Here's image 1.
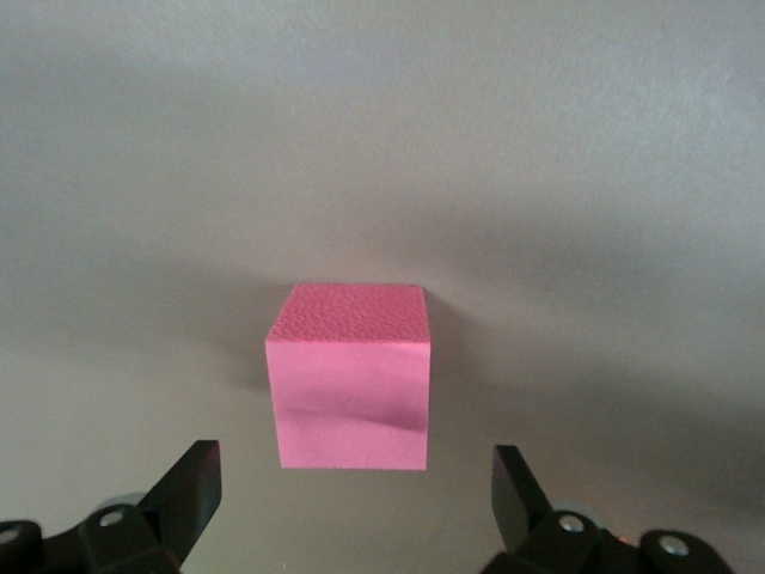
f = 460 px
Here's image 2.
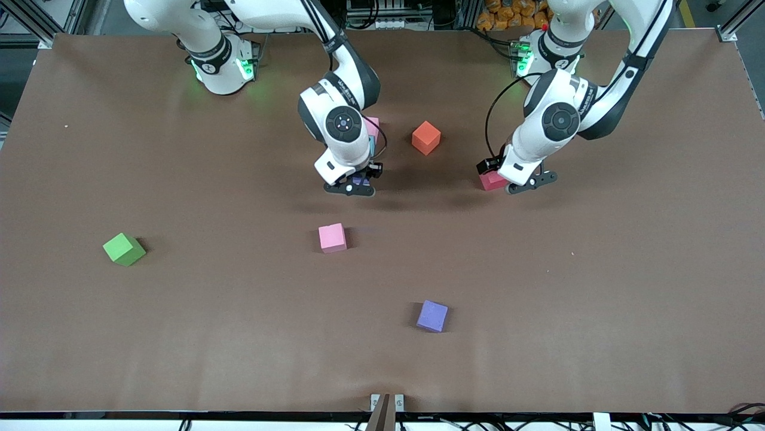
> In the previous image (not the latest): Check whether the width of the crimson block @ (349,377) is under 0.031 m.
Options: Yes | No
No
